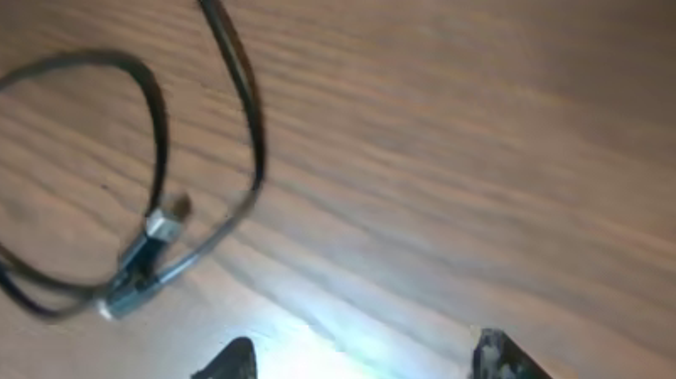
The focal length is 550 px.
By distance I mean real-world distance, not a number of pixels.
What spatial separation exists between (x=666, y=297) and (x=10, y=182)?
30.5 cm

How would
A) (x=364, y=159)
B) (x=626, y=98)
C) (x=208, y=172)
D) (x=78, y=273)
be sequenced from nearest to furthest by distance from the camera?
(x=626, y=98) → (x=364, y=159) → (x=208, y=172) → (x=78, y=273)

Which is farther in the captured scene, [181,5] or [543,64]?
[181,5]

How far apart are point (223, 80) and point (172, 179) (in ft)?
0.171

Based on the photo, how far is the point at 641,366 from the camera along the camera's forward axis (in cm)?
20.2

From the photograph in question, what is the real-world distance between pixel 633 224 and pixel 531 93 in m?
0.063

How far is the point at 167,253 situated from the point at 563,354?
17.9 cm

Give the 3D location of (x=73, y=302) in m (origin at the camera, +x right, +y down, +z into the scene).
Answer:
(-0.132, 0.056, 0.276)

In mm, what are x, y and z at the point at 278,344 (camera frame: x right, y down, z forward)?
(-26, 69, 245)

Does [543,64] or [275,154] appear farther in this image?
[275,154]

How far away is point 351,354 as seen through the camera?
0.235m

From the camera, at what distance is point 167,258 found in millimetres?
259

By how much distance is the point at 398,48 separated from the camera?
22.4 cm

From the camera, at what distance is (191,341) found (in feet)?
0.845

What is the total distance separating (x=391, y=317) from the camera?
0.230 meters

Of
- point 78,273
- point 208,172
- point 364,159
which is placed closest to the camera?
point 364,159

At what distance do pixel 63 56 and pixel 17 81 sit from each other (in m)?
0.030

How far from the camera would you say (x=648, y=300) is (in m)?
0.201

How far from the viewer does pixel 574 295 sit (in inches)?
8.20

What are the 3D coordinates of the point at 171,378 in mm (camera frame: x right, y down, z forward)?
(-79, 90, 262)

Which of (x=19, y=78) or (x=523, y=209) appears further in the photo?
(x=19, y=78)

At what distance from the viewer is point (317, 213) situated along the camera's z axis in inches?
9.34

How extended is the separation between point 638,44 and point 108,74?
230mm
